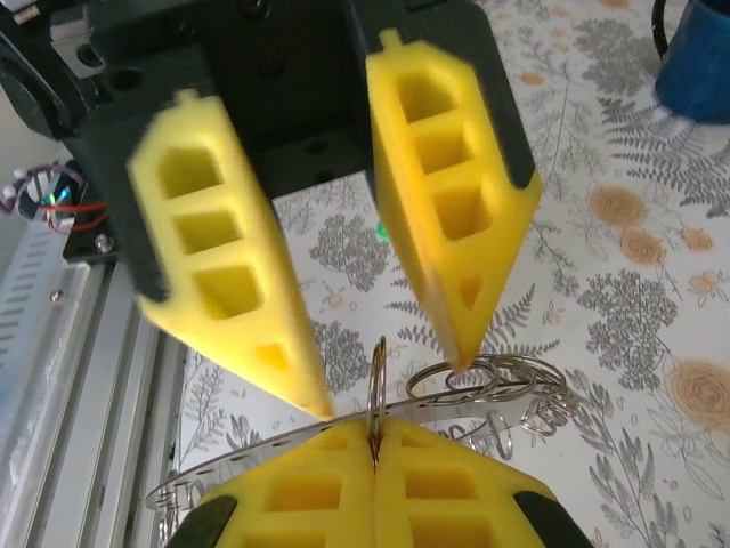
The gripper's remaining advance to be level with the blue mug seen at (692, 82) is 13 in.
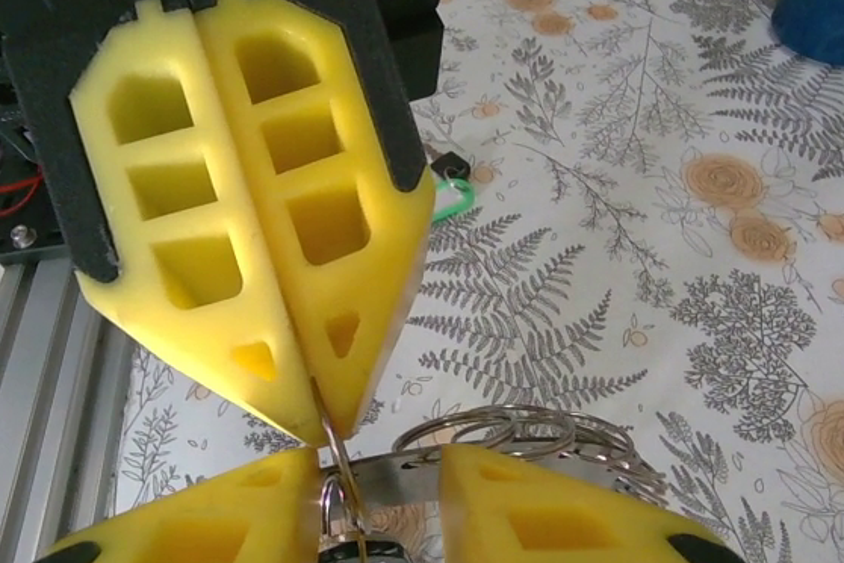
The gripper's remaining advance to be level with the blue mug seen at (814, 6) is 12 in.
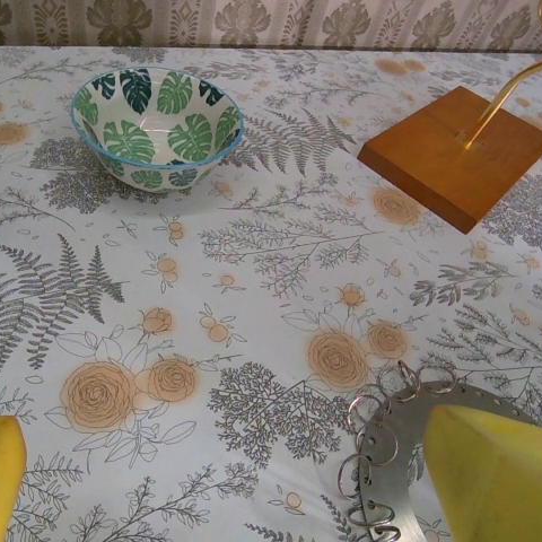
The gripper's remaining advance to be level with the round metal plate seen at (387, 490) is 4 in.
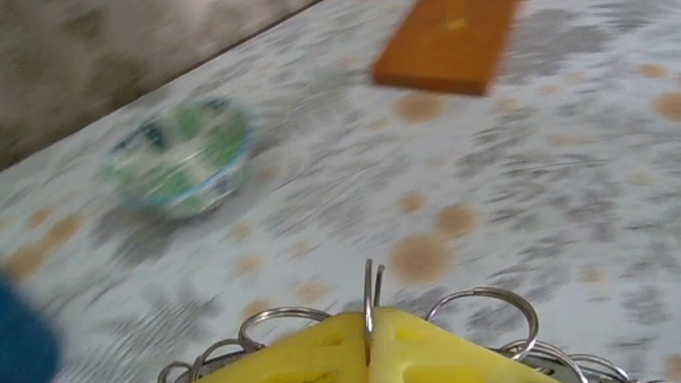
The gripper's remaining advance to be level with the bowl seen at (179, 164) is 13 in.
